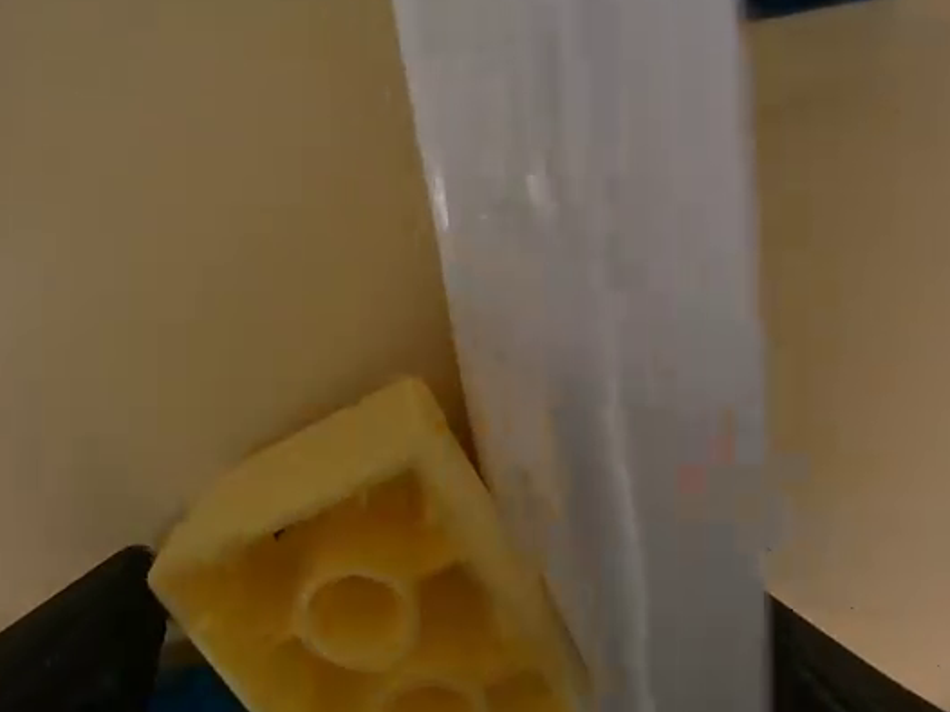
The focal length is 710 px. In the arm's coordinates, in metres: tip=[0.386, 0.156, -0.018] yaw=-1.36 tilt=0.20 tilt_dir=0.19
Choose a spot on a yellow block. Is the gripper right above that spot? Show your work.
Yellow block: at (358, 653)
Where the gripper would land: (407, 582)
Gap right in the image: about -0.006 m
Gap up in the image: about 0.007 m (as if seen from straight overhead; perspective puts the point's pixel below the landing spot)
Image right, in the arm's axes = (cos(yaw), sin(yaw)) = (cos(-1.36), sin(-1.36)) = (0.209, -0.978)
Image up, in the arm's axes = (-sin(yaw), cos(yaw)) = (0.978, 0.209)
Move = gap right * image right + gap up * image up = -0.006 * (0.209, -0.978) + 0.007 * (0.978, 0.209) = (0.006, 0.007) m
New position = tip + move = (0.386, 0.156) + (0.006, 0.007) = (0.392, 0.163) m
Distance to move = sqrt(0.006^2 + 0.007^2) = 0.009 m
Lined up (within 0.02 m)? 0.009 < 0.02, so yes
